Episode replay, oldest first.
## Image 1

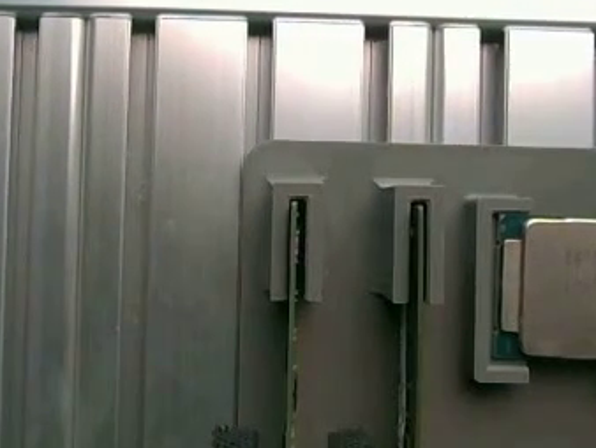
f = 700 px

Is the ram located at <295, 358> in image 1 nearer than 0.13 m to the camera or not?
no
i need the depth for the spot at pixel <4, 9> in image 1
0.229 m
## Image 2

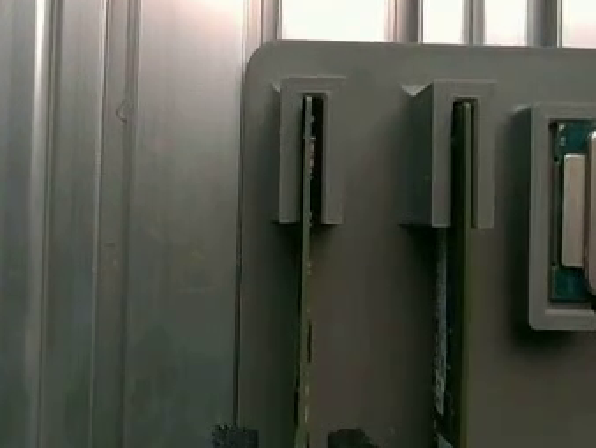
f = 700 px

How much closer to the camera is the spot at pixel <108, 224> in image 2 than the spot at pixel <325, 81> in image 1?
0.043 m
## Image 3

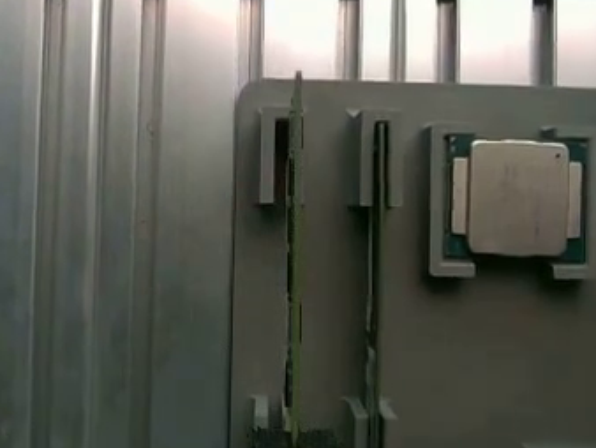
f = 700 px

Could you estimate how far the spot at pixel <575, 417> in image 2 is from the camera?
0.192 m
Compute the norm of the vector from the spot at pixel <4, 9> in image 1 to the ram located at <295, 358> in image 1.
0.153 m
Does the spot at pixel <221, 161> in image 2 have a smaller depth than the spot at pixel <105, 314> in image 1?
yes
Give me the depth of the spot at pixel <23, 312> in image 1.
0.231 m
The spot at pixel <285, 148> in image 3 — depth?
0.257 m
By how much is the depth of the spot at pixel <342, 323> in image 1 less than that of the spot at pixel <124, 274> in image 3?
0.046 m
